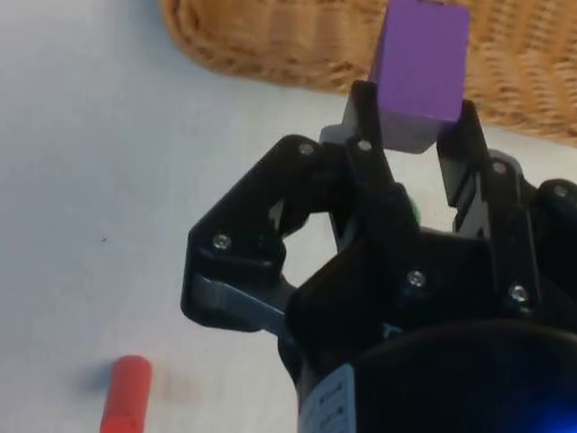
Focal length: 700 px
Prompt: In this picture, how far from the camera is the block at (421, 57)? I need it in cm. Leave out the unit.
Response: 21.7

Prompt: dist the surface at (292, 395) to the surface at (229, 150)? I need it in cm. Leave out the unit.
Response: 21.7

